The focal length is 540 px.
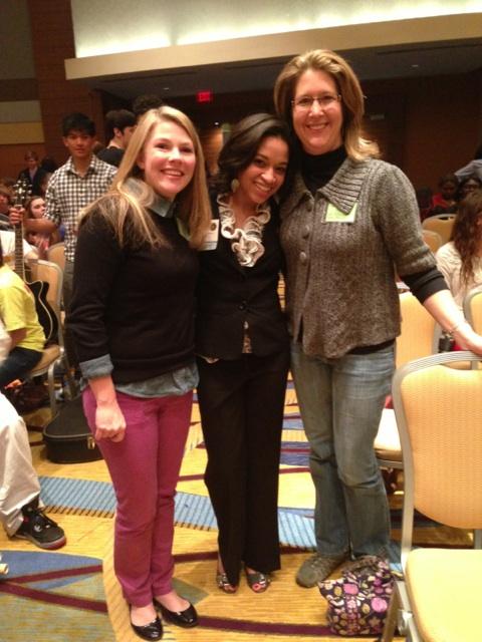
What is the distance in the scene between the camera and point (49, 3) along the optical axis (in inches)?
309

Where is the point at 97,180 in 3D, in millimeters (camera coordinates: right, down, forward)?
(-881, -869, 3330)

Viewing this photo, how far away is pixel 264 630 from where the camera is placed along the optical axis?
5.47 feet

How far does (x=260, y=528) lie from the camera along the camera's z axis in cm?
178

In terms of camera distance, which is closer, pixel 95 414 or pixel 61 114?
pixel 95 414

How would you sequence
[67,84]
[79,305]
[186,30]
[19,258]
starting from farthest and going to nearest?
[67,84] → [186,30] → [19,258] → [79,305]

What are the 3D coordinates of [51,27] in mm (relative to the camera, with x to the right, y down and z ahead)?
(-2779, -4313, 7941)

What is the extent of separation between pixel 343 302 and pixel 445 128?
26.7 ft

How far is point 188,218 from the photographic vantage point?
4.75ft

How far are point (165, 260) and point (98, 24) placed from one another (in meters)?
6.92

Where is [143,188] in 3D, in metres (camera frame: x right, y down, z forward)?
(-0.25, -0.33, 1.36)

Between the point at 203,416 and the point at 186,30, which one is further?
the point at 186,30

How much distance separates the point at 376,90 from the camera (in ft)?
27.9

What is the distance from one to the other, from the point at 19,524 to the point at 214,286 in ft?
4.46

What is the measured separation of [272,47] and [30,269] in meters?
4.50

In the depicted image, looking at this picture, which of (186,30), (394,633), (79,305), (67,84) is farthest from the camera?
(67,84)

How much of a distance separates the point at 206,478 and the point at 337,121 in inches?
44.6

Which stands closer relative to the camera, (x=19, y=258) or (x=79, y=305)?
(x=79, y=305)

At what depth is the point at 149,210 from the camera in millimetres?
1361

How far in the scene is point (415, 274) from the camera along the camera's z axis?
1.48 m

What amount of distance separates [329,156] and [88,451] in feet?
6.39

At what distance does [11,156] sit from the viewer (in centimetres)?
920

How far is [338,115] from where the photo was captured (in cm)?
143
